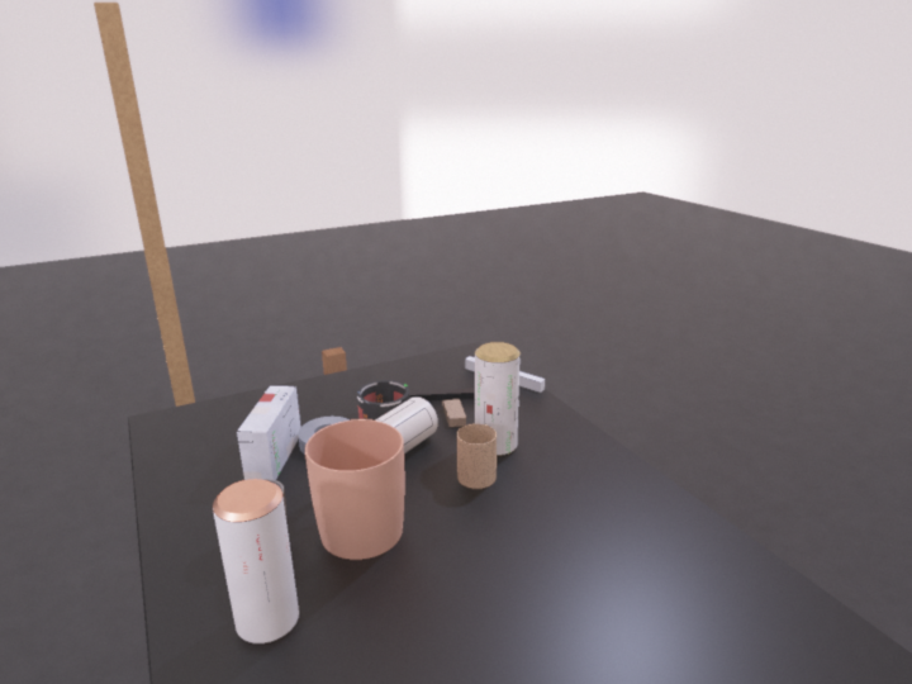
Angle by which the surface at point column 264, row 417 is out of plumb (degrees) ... 90 deg
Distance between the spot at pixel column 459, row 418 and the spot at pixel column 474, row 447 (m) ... 0.145 m
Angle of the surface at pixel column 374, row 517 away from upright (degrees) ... 3 deg
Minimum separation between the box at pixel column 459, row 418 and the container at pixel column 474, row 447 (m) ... 0.095 m
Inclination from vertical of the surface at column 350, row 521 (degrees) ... 3 deg
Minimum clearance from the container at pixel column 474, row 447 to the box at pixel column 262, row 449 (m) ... 0.212 m
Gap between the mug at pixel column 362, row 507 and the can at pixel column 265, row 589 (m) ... 0.063 m
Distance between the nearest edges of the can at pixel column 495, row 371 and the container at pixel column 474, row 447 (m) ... 0.022 m
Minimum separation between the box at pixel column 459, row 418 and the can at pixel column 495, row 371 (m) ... 0.037 m
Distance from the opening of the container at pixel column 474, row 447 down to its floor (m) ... 0.053 m
